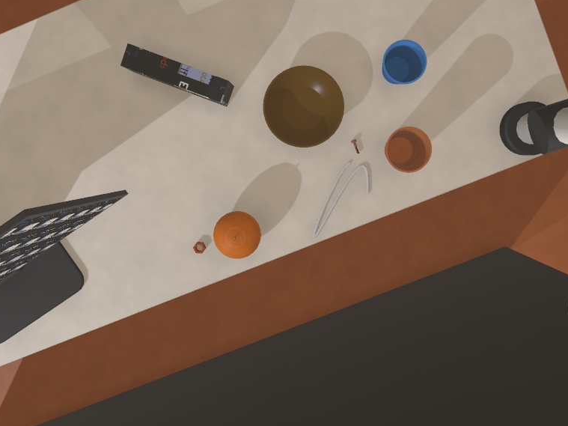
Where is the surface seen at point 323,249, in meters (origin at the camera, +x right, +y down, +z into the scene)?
(0.124, 0.115, 1.999)

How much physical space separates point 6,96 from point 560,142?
0.93 meters

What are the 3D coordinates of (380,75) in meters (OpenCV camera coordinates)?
(0.170, -0.242, 1.120)

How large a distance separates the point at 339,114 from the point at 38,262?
60.3cm

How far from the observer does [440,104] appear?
3.680 feet

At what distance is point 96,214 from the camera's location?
0.99m

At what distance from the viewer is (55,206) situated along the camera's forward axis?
2.354 feet

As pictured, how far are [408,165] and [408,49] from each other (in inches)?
7.61

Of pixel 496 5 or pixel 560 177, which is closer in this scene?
pixel 496 5

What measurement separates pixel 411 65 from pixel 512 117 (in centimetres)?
19.3

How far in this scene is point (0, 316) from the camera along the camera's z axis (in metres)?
1.17

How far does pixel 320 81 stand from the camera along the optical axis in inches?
43.51

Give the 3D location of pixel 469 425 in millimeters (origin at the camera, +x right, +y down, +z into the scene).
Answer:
(295, 337, 1014)

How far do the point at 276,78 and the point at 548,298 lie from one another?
2.628 feet

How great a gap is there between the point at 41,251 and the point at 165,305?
1.07 m

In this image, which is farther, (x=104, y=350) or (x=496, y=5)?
(x=104, y=350)

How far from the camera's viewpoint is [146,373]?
2.05 meters

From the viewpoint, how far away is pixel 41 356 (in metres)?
2.06

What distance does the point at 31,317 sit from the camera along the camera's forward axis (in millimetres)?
1167

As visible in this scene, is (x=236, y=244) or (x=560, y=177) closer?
(x=236, y=244)

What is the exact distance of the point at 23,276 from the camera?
1.16m
